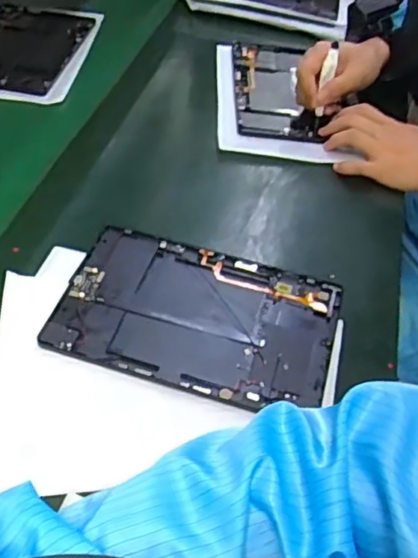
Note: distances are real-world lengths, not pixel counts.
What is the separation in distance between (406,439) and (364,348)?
0.878 feet

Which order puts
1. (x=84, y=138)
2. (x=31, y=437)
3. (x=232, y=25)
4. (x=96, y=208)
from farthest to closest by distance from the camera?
(x=232, y=25)
(x=84, y=138)
(x=96, y=208)
(x=31, y=437)

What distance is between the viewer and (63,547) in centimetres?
23.5

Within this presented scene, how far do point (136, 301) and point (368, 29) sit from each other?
1.629ft

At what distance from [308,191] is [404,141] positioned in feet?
0.420

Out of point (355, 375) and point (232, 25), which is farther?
point (232, 25)

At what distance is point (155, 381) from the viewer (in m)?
0.463

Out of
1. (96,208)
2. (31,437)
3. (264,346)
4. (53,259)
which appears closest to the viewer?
(31,437)

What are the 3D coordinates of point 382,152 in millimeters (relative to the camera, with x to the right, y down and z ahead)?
(199, -143, 691)

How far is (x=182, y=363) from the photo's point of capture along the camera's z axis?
48.0 cm

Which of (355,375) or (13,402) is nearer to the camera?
(13,402)

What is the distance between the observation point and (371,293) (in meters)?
0.554

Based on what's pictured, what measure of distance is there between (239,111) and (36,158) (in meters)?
0.273

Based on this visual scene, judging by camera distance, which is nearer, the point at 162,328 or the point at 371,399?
the point at 371,399

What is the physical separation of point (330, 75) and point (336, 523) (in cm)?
61.1

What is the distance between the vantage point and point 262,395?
46.8 centimetres

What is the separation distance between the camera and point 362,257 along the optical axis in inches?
23.07

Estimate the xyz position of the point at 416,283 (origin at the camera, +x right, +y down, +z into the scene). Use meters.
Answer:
(0.286, 0.006, 0.820)

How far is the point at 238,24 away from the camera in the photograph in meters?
0.952

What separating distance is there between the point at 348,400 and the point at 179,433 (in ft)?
0.611

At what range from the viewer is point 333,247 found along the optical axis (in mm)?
594

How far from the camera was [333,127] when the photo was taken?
741mm

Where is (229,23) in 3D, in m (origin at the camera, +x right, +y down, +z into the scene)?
(0.032, -0.398, 0.955)
